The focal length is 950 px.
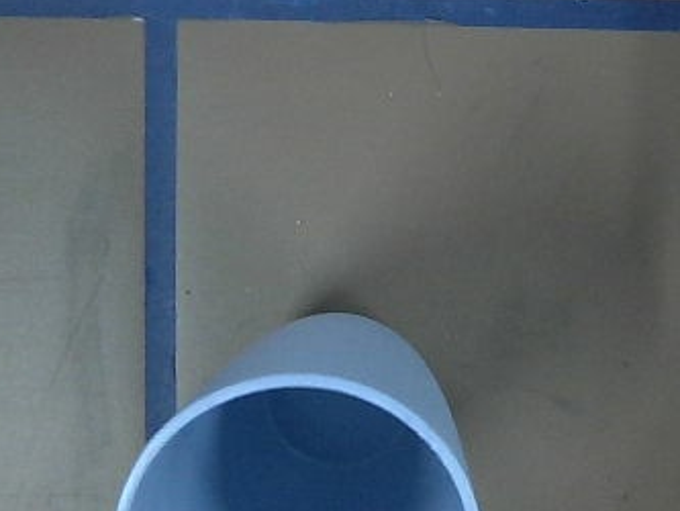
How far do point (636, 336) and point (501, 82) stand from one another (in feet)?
0.299

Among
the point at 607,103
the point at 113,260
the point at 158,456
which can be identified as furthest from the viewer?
the point at 113,260

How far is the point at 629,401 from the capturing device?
301 mm

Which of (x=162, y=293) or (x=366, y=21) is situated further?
(x=162, y=293)

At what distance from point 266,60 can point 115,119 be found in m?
0.050

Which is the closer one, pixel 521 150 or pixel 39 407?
pixel 521 150

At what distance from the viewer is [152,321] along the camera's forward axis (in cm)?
31.0

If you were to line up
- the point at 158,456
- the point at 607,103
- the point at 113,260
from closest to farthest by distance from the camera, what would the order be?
the point at 158,456 → the point at 607,103 → the point at 113,260

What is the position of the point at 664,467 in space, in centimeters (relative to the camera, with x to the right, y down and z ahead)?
(10.5, 6.9, 30.4)

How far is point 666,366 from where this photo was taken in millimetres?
298

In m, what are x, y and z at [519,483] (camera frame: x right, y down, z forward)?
(0.058, 0.074, 0.309)

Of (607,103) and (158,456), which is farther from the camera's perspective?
(607,103)

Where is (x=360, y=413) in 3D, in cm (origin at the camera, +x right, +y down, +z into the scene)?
(0.7, 5.0, 30.7)

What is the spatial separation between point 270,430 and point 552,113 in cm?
13.3

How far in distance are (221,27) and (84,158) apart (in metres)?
0.059

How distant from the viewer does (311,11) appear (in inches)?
11.36

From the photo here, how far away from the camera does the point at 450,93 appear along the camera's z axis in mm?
289

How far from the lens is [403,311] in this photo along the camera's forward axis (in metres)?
0.303

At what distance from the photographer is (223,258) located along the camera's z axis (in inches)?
12.00

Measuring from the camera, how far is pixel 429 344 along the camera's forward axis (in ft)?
0.997

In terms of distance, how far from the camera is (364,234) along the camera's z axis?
0.982ft

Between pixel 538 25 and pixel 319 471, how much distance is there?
0.506 ft
